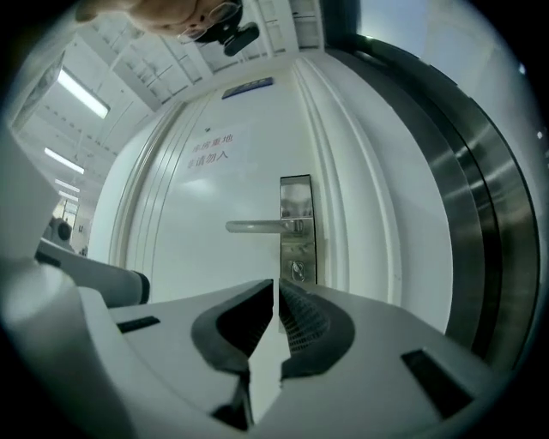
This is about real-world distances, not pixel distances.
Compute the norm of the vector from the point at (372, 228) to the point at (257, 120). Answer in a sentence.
distance from the point at (372, 228) to the point at (257, 120) is roughly 0.481 m
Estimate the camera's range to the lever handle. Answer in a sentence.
Relative to the camera, the lever handle sits at a depth of 0.212 m.
